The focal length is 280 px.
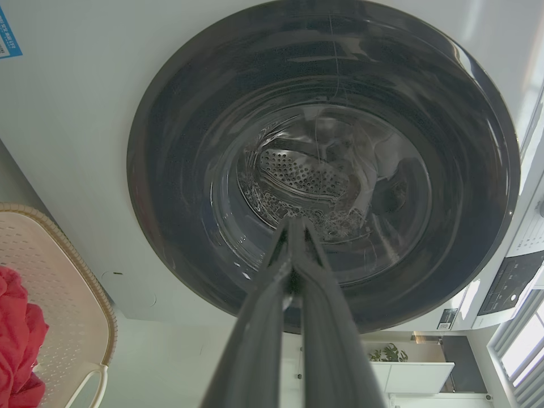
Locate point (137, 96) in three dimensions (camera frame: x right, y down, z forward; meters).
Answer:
(-0.160, -0.129, 0.347)

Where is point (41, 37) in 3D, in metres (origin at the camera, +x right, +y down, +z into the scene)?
(-0.270, -0.195, 0.334)

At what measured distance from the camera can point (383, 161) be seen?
34.8 centimetres

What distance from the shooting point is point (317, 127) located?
35.2 cm

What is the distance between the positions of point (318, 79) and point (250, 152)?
0.139 metres

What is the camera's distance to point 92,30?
320 mm

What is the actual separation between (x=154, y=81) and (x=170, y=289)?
38.5 cm

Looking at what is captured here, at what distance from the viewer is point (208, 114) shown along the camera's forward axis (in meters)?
0.332

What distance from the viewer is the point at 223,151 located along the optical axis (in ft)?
1.228

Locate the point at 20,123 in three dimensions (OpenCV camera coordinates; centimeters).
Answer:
(-35.4, -11.4, 40.3)

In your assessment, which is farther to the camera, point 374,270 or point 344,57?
point 374,270

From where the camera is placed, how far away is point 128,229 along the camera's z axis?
471mm

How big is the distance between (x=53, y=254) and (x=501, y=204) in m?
0.562

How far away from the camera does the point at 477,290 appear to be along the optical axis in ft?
1.346

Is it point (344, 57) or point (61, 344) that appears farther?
point (61, 344)

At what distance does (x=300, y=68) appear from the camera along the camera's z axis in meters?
0.286

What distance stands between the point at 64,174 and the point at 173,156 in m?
0.207

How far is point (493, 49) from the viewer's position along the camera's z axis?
253 mm

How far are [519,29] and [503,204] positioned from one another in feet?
0.577

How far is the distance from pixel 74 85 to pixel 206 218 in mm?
232
